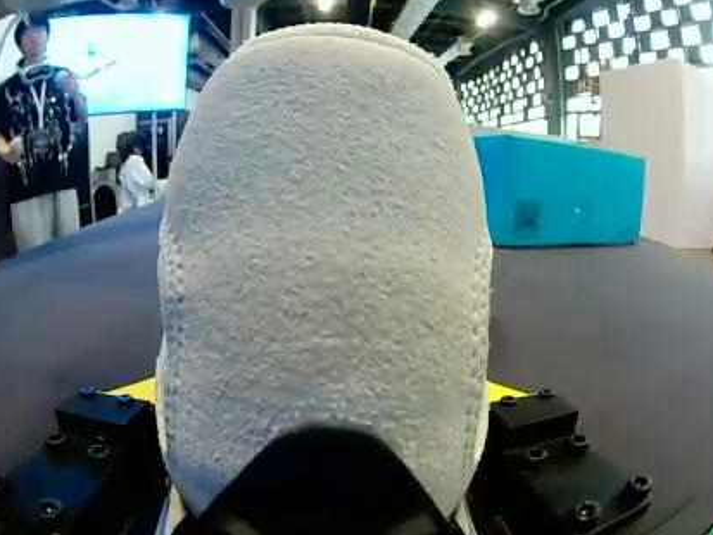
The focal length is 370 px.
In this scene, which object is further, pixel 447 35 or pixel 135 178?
pixel 447 35

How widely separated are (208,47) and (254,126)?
6372 mm

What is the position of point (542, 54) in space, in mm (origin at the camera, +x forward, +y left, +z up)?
(5153, -3523, 3745)

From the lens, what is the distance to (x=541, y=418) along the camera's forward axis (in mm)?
73

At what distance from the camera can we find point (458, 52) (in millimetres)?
6191

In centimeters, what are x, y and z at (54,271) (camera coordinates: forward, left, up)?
(28.3, 31.3, -1.1)

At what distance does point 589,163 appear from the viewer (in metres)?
0.418

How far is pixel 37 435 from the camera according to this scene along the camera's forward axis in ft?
0.316

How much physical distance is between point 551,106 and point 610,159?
20.854 ft

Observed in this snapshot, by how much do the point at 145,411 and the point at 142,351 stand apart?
4.87 inches

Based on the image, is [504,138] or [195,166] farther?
[504,138]

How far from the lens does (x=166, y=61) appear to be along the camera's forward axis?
1.666 m

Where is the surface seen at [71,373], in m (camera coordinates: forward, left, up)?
(0.143, 0.148, -0.060)

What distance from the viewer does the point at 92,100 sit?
1.511 meters

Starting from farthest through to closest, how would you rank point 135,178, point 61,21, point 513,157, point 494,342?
point 135,178 > point 61,21 > point 513,157 > point 494,342

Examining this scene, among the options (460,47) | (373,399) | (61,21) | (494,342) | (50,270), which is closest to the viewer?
(373,399)

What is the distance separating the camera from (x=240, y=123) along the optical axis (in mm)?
57

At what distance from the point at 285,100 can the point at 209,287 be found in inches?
1.37

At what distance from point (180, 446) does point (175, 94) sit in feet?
7.380

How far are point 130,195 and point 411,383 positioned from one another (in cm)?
405.1

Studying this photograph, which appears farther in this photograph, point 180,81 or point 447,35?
point 447,35

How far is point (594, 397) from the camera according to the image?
0.148m

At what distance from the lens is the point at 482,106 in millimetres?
6588
